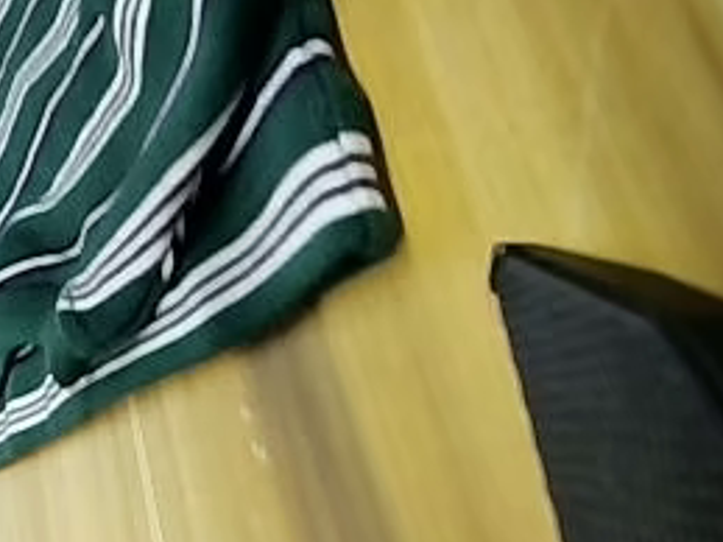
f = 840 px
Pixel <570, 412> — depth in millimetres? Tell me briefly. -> Around 87 millimetres.
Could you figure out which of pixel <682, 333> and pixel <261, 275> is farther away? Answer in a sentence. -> My answer is pixel <261, 275>.
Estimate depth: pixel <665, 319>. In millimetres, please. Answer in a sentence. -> It's 73 millimetres away.
